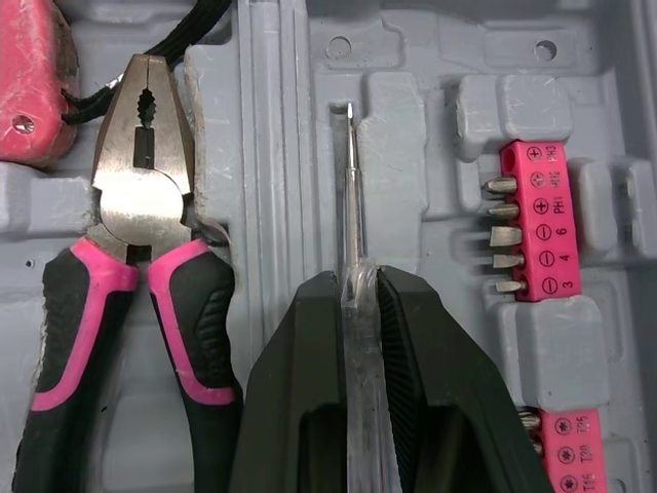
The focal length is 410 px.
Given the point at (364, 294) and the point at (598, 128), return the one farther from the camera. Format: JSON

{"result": "point at (598, 128)"}

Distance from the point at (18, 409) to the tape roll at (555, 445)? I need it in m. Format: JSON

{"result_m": null}

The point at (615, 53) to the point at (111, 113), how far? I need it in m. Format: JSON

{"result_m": 0.159}

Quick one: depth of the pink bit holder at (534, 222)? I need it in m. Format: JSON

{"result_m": 0.116}

